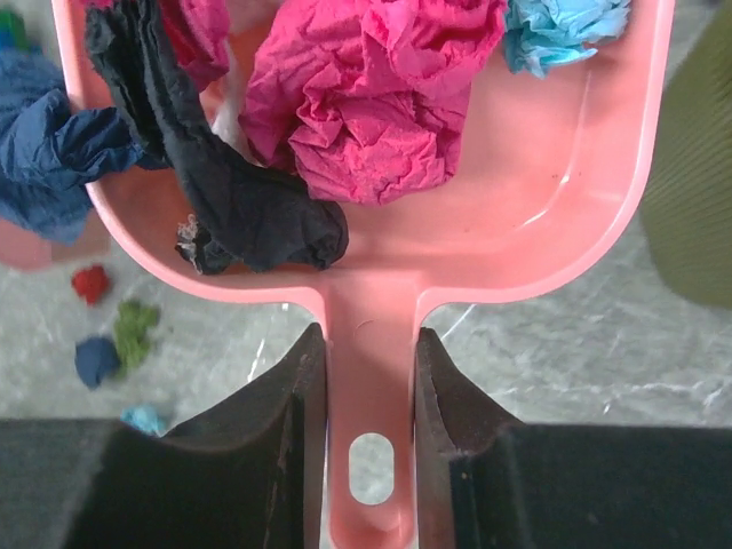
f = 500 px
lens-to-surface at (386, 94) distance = 120 mm
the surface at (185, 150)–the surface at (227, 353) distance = 455 mm
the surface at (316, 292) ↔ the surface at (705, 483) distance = 107 mm
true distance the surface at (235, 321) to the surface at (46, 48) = 410 mm
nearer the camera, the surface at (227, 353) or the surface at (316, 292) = the surface at (316, 292)
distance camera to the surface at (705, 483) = 30 mm
